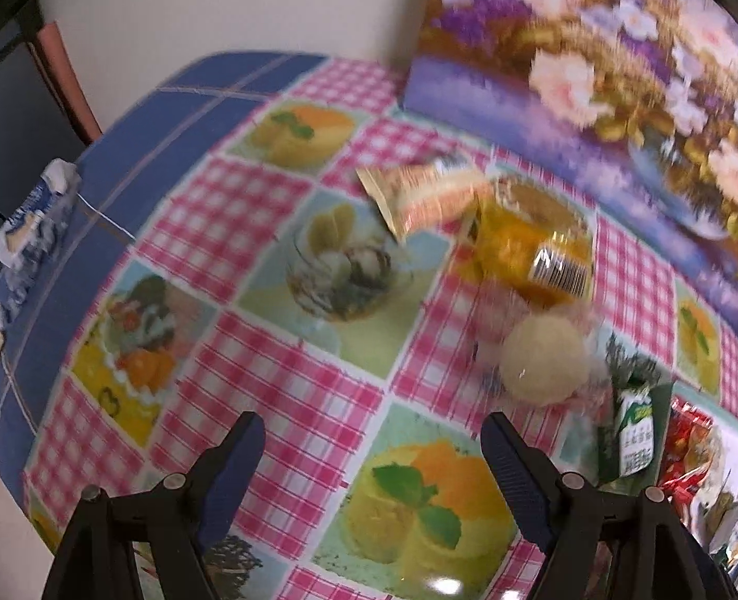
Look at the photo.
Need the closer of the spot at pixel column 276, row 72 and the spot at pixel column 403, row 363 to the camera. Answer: spot at pixel column 403, row 363
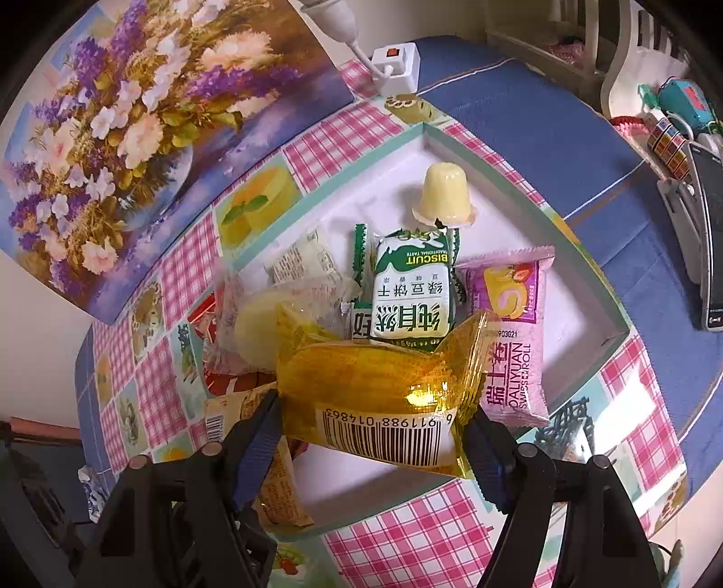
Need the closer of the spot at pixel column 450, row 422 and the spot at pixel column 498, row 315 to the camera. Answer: spot at pixel column 450, row 422
